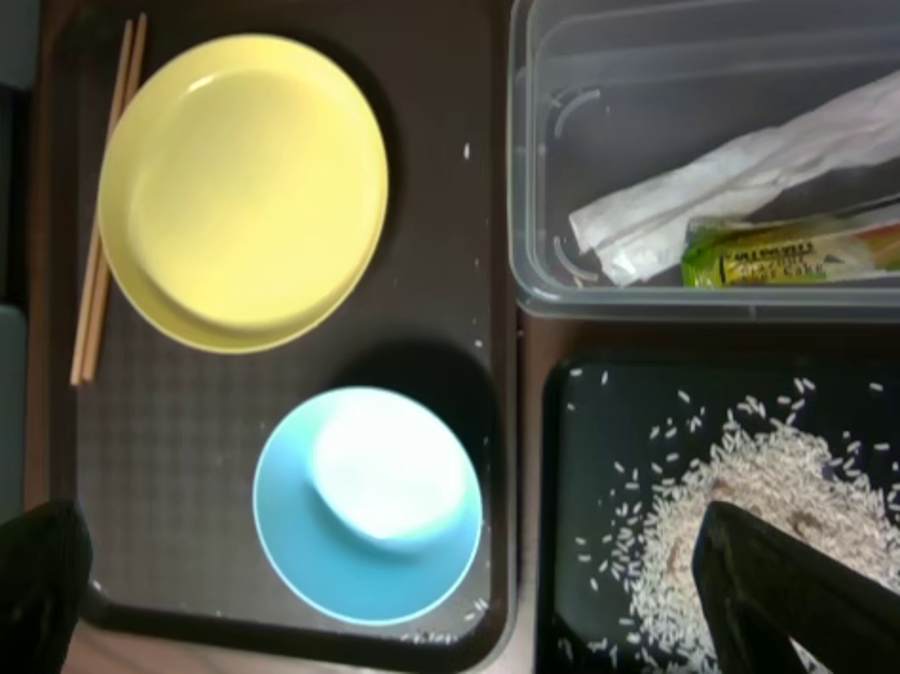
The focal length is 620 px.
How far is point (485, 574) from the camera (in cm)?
34.0
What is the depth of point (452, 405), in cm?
34.7
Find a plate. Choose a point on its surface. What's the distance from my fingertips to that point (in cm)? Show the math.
Where the fingertips would meet: at (382, 555), depth ≈ 9.5 cm
Plate: at (243, 190), depth ≈ 38.1 cm
Ahead = object depth - fingertip depth = 38.1 - 9.5 = 28.6 cm
Right of the fingertips ≈ -8.6 cm
Down from the fingertips ≈ -12.1 cm
Distance = sqrt(ahead^2 + right^2 + down^2) = sqrt(28.6^2 + (-8.6)^2 + (-12.1)^2) = 32.2 cm
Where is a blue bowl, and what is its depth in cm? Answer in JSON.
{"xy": [371, 585], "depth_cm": 33.3}
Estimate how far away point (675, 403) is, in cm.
31.8
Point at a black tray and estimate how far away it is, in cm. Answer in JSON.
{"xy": [168, 426], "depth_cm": 39.3}
